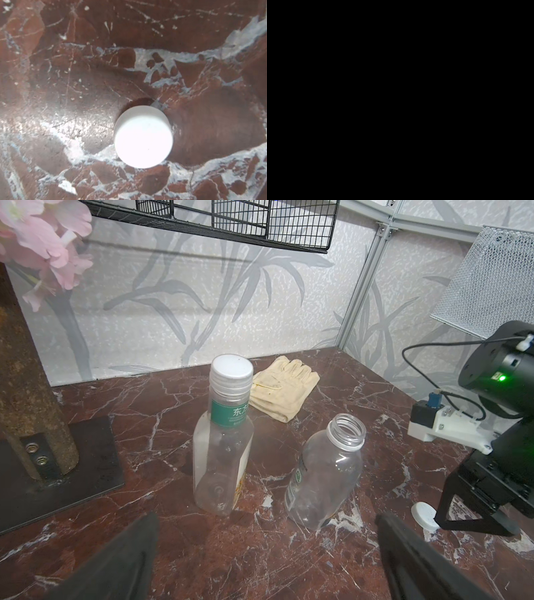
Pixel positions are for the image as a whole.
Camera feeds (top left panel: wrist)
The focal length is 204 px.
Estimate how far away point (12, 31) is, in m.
0.122
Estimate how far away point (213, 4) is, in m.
0.115
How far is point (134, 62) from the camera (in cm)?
12.8
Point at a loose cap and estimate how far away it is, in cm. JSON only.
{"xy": [143, 137], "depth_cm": 13.4}
